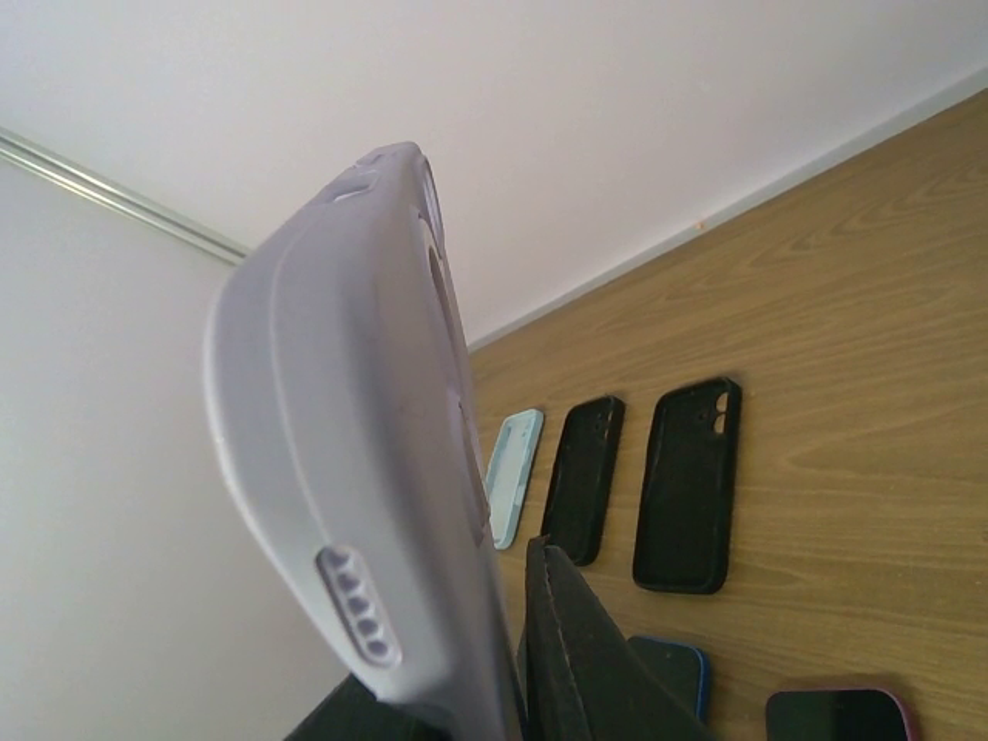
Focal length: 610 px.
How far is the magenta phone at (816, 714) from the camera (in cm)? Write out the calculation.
True size ≈ 6.7 cm
Endpoints: (766, 714), (906, 714)
Size in the image = 906 - 766 = 140 px
Distance from the camera = focal length · true size / size in the image = 610 · 6.7 / 140 = 29.2 cm
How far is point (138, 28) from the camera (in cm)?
55.6
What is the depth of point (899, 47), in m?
0.389
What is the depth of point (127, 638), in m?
0.752
